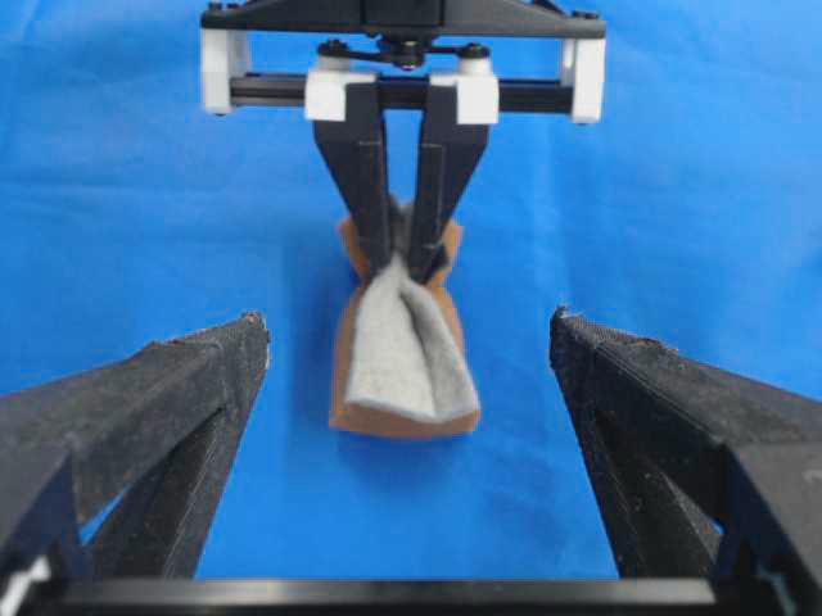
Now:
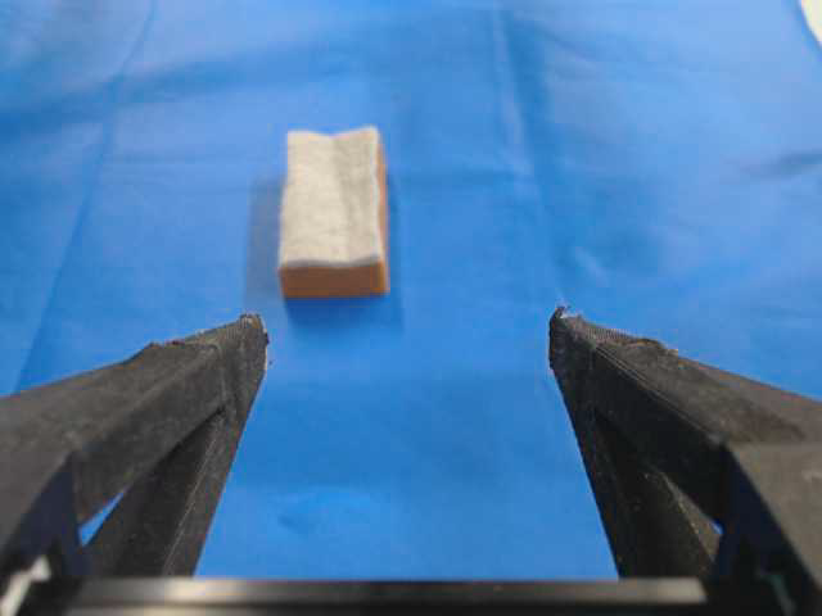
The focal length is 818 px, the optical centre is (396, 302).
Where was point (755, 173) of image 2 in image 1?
out of view
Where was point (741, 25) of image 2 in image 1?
out of view
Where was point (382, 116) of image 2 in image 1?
hidden
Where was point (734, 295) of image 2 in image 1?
hidden
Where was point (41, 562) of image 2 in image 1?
on the gripper
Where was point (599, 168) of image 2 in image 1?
[647, 231]
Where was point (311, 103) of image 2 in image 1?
hidden
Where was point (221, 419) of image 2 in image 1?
on the gripper
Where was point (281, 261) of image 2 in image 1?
hidden
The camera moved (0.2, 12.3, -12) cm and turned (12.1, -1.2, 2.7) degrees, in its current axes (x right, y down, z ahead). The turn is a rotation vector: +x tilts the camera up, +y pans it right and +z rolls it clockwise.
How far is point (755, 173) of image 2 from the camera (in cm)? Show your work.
Same point in image 1: out of view, so can't triangulate
Depth ≈ 48.9 cm
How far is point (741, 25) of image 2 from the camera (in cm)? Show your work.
Same point in image 1: out of view, so can't triangulate
Depth ≈ 60.5 cm
